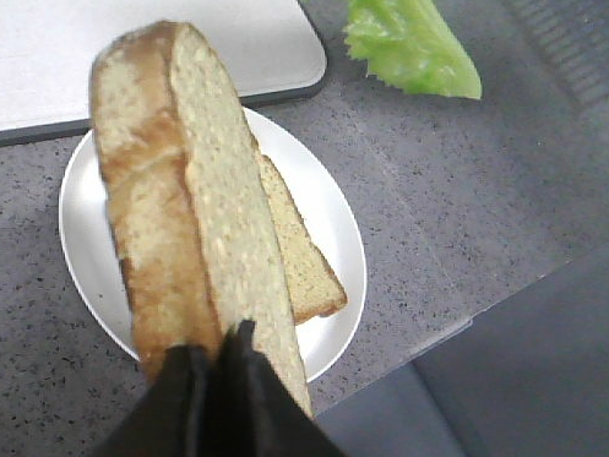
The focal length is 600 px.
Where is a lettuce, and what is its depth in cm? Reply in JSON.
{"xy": [397, 31], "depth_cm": 32.6}
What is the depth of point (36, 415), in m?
0.27
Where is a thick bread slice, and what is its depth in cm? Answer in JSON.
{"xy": [188, 206], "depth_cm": 12.0}
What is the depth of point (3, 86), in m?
0.33
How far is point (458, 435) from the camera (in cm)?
139.4
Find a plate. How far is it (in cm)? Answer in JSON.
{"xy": [90, 253], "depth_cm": 31.0}
